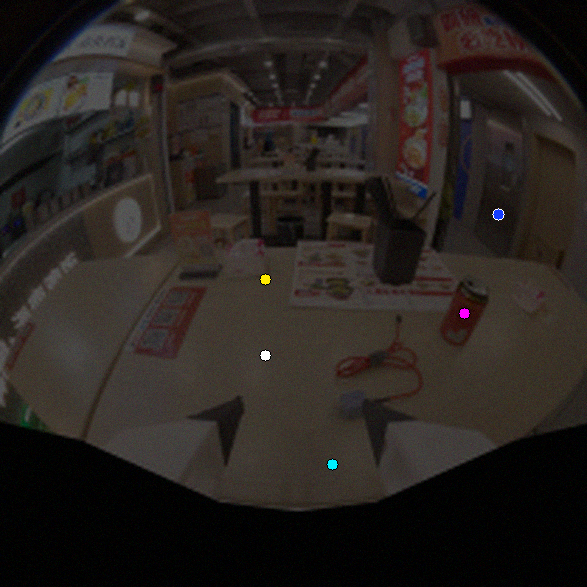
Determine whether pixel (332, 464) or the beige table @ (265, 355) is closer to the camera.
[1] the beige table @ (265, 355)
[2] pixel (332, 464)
[2]
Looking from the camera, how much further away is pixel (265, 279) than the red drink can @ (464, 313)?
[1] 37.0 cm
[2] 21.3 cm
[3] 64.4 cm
[2]
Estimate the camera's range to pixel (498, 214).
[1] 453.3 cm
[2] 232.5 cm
[2]
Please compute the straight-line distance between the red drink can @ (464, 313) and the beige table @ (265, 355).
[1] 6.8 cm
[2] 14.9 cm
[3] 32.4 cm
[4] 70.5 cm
[3]
